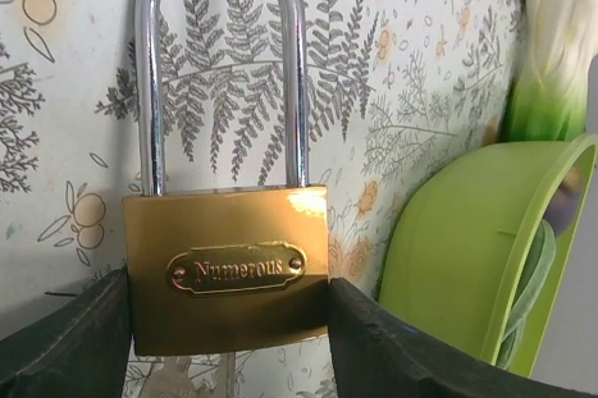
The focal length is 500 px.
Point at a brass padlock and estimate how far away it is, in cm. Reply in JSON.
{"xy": [228, 264], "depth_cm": 13.5}
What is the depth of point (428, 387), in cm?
7.4
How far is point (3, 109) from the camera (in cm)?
11.3
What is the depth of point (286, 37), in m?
0.131
